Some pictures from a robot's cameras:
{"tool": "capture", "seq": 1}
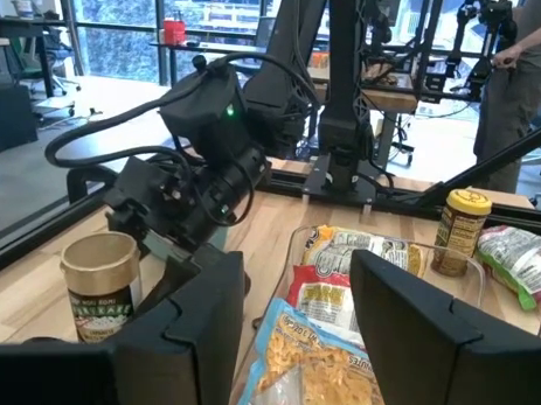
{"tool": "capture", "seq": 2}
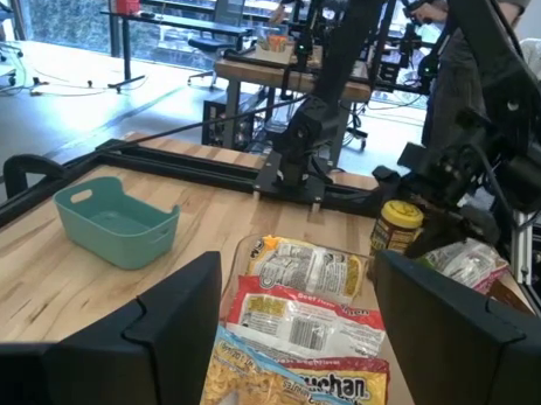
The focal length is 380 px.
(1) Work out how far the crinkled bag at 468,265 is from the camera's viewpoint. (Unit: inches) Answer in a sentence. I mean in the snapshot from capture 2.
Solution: I'd estimate 19.7 inches.
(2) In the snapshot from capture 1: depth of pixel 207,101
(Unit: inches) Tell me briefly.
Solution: Estimated at 12.3 inches.
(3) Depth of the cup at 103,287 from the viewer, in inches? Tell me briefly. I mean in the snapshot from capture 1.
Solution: 10.3 inches or so.
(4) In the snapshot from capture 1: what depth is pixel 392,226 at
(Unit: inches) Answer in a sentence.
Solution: Its depth is about 24.1 inches.
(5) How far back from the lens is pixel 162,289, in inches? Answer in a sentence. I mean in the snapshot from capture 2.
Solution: I'd say 3.1 inches.
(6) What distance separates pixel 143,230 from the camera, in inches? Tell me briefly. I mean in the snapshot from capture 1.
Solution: Looks like 14.1 inches.
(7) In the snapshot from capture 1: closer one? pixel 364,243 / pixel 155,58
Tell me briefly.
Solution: Going with pixel 364,243.
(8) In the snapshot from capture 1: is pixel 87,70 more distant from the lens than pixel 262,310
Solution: Yep.
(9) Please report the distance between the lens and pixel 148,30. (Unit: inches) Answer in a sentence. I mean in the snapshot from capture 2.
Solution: That's 176.1 inches.
